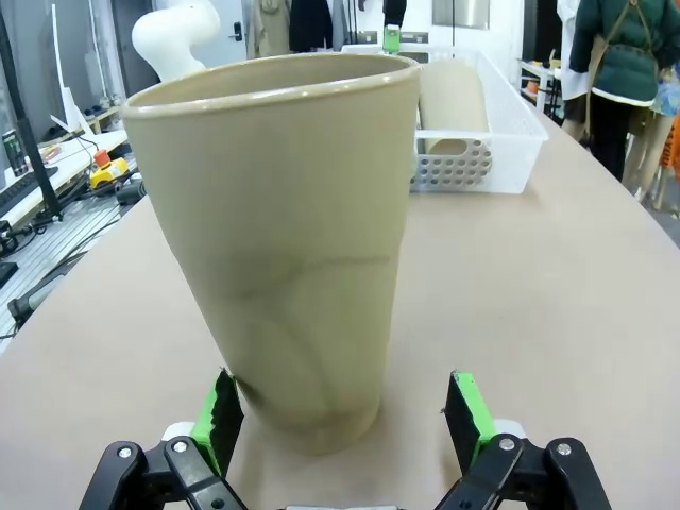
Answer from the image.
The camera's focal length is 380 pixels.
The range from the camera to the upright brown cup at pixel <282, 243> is 9.1 centimetres.
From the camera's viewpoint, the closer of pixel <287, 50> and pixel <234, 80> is pixel <234, 80>.
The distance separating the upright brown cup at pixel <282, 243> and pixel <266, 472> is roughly 12.5 centimetres.
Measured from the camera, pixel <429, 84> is 37.7 centimetres away.
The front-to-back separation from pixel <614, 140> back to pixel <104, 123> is 127.0 centimetres.
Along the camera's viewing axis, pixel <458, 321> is 23.3 centimetres out.
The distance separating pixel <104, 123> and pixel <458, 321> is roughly 350.7 centimetres.
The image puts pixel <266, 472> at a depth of 16.2 centimetres.
